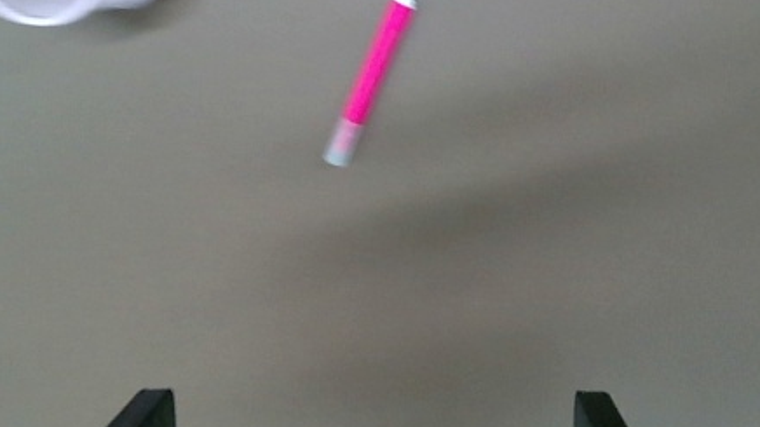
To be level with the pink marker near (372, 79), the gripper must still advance 31.5 cm.
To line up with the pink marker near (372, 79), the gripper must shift left.
